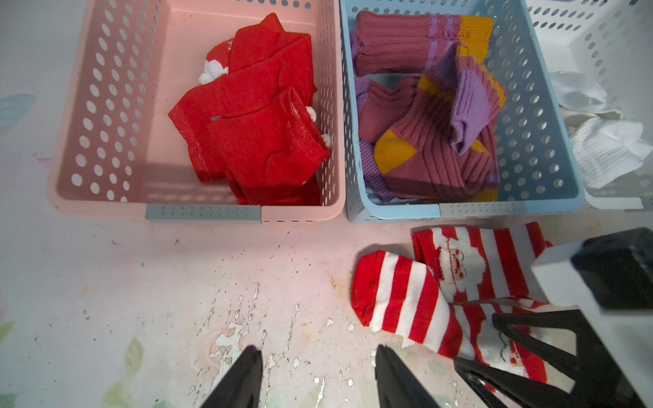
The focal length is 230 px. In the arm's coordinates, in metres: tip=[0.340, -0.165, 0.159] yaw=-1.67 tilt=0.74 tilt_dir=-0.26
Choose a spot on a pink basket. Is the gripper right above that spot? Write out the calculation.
Pink basket: at (123, 172)
Where the gripper would land: (298, 307)
Error right in the image ≈ -0.171 m
Error up in the image ≈ 0.120 m
Image right, in the arm's axes = (cos(yaw), sin(yaw)) = (cos(-1.67), sin(-1.67)) = (-0.099, -0.995)
Image up, in the arm's axes = (-sin(yaw), cos(yaw)) = (0.995, -0.099)
Move = error right · image right + error up · image up = -0.171 · (-0.099, -0.995) + 0.120 · (0.995, -0.099) = (0.136, 0.158) m
Target = tip + move = (0.340, -0.165) + (0.136, 0.158) = (0.476, -0.007) m
Distance to move = √(0.136² + 0.158²) = 0.208 m
Lined up (within 0.02 m)? 0.208 ≥ 0.02, so no
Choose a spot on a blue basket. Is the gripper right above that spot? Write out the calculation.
Blue basket: at (540, 179)
Where the gripper would land: (298, 307)
Error right in the image ≈ 0.242 m
Error up in the image ≈ 0.120 m
Image right, in the arm's axes = (cos(yaw), sin(yaw)) = (cos(-1.67), sin(-1.67)) = (-0.099, -0.995)
Image up, in the arm's axes = (-sin(yaw), cos(yaw)) = (0.995, -0.099)
Move = error right · image right + error up · image up = 0.242 · (-0.099, -0.995) + 0.120 · (0.995, -0.099) = (0.095, -0.253) m
Target = tip + move = (0.340, -0.165) + (0.095, -0.253) = (0.435, -0.418) m
Distance to move = √(0.095² + (-0.253)²) = 0.270 m
Lined up (within 0.02 m)? 0.270 ≥ 0.02, so no
